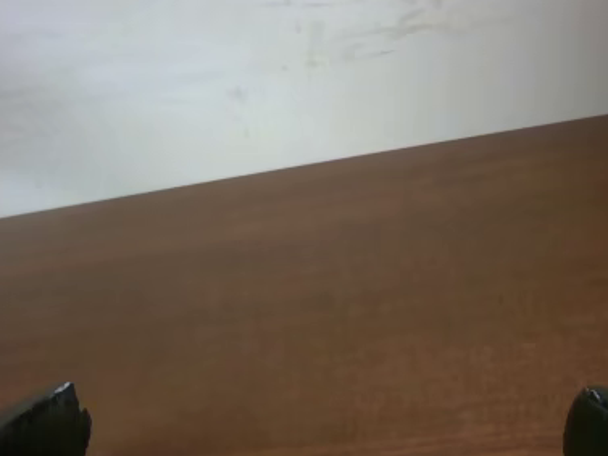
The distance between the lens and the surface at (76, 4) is 0.54 m.
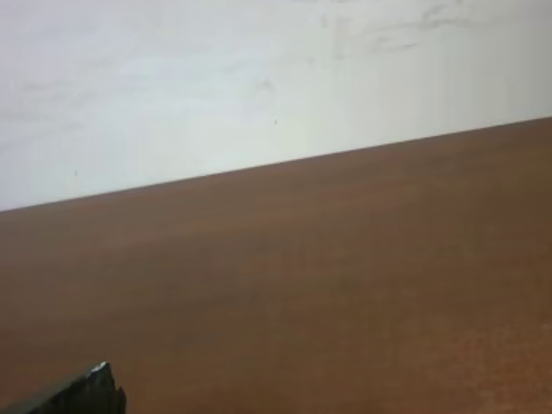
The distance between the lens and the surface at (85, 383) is 0.09 m.
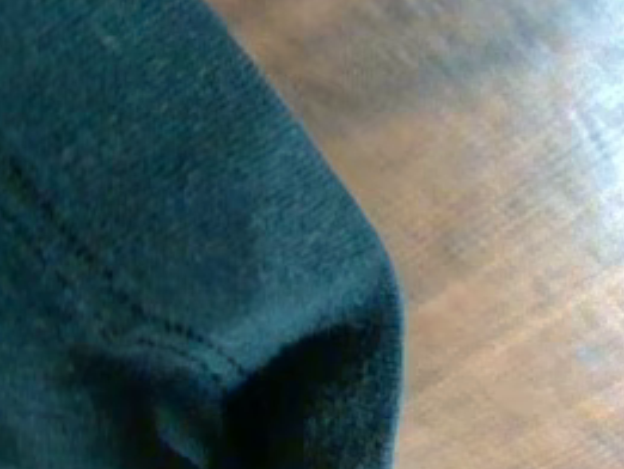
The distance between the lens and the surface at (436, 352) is 0.09 m.
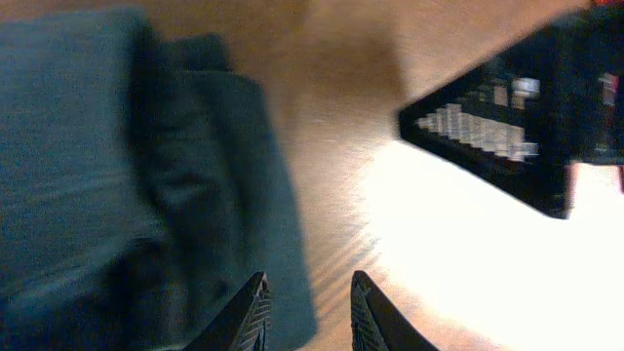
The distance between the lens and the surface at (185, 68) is 0.20 m.
